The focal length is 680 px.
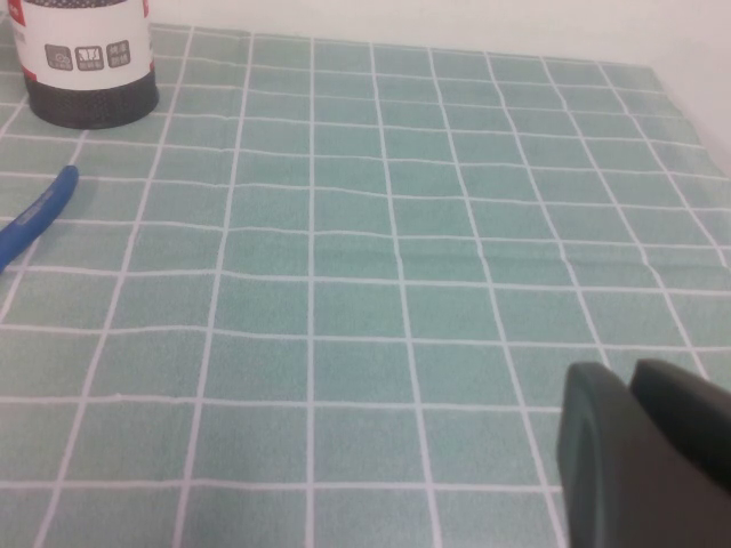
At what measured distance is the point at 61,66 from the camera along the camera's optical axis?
0.395 m

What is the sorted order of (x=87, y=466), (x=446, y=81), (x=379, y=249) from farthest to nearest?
(x=446, y=81)
(x=379, y=249)
(x=87, y=466)

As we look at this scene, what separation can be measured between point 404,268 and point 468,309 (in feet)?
0.135

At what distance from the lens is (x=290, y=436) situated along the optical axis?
0.276 m

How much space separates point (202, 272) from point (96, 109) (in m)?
0.147

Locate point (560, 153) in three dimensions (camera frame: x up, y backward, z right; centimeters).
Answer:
(8.7, -46.6, 13.8)

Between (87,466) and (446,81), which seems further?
(446,81)

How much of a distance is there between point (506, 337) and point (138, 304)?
0.175m

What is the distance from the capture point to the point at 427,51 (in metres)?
0.560

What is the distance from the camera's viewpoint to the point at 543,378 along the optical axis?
314 mm

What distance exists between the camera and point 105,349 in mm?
299

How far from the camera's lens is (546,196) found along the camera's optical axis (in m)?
0.425

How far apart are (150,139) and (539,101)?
286 millimetres

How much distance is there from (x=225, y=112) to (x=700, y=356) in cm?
31.9

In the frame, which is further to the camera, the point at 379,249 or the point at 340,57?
the point at 340,57

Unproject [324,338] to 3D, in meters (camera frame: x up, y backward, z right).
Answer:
(-0.026, -0.317, -0.014)

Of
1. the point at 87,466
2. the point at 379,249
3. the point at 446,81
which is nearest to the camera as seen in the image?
the point at 87,466

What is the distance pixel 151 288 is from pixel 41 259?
5.6 cm

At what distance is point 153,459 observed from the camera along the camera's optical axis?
0.262 m

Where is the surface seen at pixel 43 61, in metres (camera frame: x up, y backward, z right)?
(0.125, -0.393, -0.177)

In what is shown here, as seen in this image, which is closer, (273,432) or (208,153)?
(273,432)

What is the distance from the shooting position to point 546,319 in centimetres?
34.3

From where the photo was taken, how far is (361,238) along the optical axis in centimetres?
37.6
